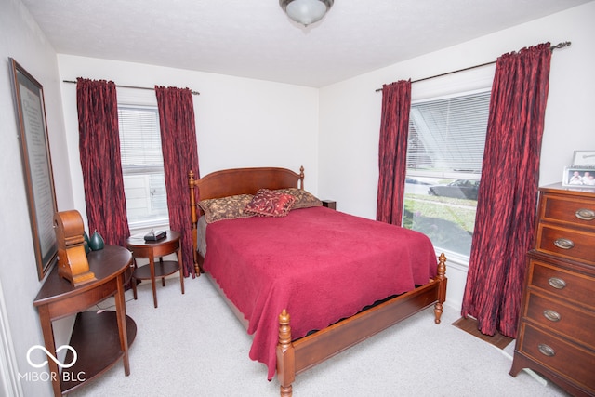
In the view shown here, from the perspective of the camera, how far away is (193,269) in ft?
11.6

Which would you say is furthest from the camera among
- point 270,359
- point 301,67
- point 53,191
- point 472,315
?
point 301,67

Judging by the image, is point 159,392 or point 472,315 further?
point 472,315

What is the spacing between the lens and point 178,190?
3398 millimetres

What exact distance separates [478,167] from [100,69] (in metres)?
4.08

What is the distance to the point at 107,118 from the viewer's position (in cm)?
298

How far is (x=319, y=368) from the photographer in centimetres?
203

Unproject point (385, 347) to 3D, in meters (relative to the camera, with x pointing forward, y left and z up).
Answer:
(2.25, -0.72, -1.22)

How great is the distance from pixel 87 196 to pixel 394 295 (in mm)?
3242

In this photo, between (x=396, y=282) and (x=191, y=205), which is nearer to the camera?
(x=396, y=282)

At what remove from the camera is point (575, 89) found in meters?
2.01

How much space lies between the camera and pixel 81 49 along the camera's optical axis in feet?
8.91

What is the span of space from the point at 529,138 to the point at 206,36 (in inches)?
111

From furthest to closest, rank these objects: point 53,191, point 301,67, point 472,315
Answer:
point 301,67
point 472,315
point 53,191

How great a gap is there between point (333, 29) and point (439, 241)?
2470 mm

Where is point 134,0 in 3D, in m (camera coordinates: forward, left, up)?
(1.85, 1.10, 1.34)

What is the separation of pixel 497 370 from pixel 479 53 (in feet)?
8.71

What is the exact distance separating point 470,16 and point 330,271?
2.23 m

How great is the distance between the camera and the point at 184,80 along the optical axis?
345cm

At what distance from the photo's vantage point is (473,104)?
2.67 m

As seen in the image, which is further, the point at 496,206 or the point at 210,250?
the point at 210,250

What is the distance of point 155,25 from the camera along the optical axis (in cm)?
223

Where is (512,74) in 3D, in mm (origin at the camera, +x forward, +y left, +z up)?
(2232, -1750, 1005)
